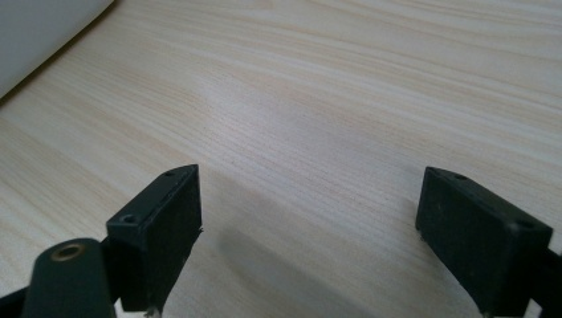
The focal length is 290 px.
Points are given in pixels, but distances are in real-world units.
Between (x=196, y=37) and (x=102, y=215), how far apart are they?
0.113 meters

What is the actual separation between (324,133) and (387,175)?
0.034 metres

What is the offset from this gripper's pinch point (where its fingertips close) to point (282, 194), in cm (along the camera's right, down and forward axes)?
(-0.8, 0.9, 1.1)

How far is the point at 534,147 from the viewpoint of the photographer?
122 millimetres

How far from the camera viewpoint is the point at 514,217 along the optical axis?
0.063m

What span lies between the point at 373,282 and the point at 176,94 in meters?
0.130

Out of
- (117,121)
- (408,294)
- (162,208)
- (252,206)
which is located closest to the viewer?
(162,208)

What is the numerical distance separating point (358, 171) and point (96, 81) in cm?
15.5

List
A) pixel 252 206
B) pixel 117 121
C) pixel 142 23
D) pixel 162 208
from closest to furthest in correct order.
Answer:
pixel 162 208 → pixel 252 206 → pixel 117 121 → pixel 142 23

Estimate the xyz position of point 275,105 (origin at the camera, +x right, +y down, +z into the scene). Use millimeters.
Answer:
(-3, -27, 145)

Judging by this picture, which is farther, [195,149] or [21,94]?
[21,94]

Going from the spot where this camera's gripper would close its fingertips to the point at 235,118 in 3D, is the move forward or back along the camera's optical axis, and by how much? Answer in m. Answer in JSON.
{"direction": "forward", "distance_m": 0.031}

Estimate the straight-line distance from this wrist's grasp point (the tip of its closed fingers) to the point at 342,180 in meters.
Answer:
0.021

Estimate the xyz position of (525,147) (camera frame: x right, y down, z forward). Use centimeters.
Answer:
(10.5, -0.5, 12.3)

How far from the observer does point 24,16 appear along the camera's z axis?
15.2cm

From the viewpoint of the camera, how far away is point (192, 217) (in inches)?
3.41

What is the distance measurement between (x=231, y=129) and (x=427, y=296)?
0.106 meters

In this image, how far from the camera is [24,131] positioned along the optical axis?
0.153 metres

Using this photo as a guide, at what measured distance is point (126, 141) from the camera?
14.4 cm

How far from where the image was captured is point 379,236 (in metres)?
0.112

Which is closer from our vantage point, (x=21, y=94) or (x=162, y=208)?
(x=162, y=208)

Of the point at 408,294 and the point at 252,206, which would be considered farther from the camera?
the point at 252,206

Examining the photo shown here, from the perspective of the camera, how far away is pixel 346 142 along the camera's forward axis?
13.2cm

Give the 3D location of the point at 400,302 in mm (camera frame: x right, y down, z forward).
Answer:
(42, 51, 101)

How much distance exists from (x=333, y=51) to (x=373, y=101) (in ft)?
0.129

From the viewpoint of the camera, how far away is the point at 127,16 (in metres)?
0.192

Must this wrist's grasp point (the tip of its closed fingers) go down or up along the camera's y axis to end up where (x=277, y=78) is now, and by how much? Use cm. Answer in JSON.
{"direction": "up", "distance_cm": 4.9}
